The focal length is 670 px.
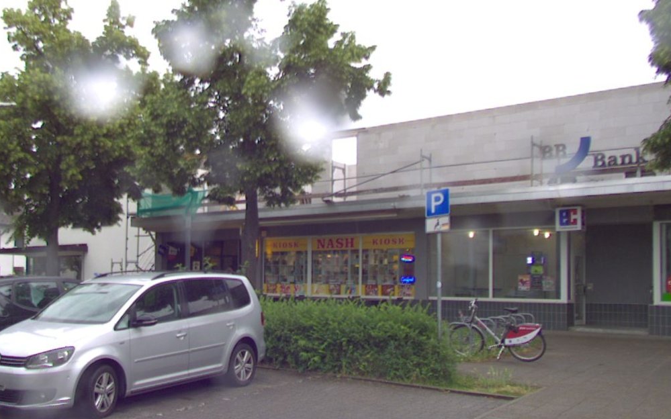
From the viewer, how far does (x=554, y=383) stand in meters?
10.3

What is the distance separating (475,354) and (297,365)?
3769mm

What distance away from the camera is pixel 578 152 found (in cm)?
1873

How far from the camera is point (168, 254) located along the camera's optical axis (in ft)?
88.5

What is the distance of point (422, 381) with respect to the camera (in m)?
10.0

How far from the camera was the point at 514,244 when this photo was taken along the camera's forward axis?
78.9 feet

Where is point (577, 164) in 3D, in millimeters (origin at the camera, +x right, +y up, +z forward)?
(5963, 1050, 18273)

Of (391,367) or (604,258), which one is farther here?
(604,258)

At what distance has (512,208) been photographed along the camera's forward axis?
19591mm

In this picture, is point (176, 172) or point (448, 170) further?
point (448, 170)

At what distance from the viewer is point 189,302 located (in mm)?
8519

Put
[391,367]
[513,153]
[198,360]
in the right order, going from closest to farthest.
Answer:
[198,360], [391,367], [513,153]

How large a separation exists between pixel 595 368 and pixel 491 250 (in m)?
8.69

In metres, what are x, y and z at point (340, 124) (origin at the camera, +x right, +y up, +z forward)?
(0.08, 2.01, 16.93)

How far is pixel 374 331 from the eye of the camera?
34.4 feet

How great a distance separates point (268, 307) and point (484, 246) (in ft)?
45.3

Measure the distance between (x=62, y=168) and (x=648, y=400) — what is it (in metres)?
19.9

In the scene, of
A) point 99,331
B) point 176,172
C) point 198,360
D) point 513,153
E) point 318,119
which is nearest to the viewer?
point 99,331

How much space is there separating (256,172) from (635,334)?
1067cm

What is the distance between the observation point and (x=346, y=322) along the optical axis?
35.3ft

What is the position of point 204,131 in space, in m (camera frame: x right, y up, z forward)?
(-3.13, 1.81, 15.89)

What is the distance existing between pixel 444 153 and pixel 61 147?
496 inches

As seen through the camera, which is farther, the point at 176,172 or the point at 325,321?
the point at 176,172
